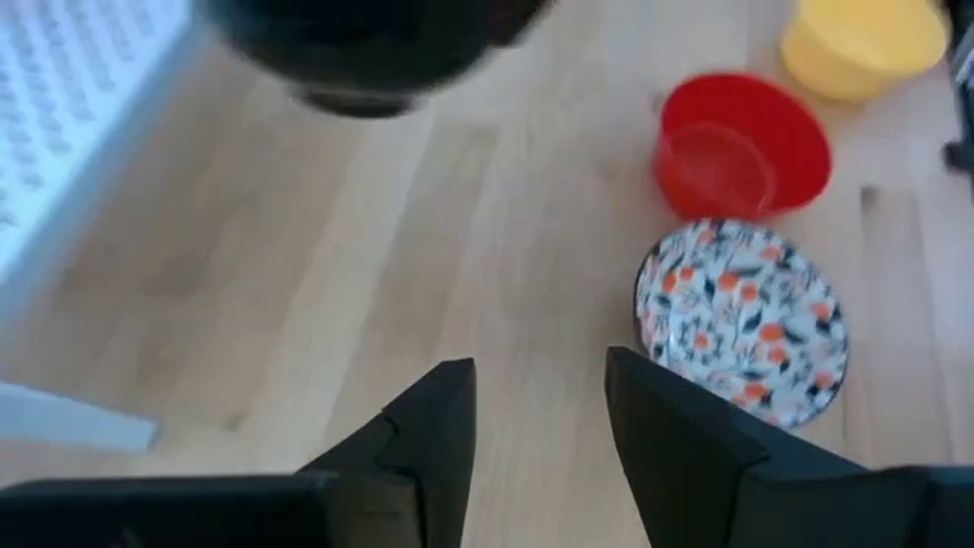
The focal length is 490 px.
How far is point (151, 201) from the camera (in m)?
0.323
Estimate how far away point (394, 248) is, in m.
0.325
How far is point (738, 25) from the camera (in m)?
0.440
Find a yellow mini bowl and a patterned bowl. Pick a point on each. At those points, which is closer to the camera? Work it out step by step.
Yellow mini bowl: at (880, 46), depth ~ 41.8 cm
Patterned bowl: at (738, 312), depth ~ 31.2 cm
Depths: 31.2 < 41.8
Answer: patterned bowl
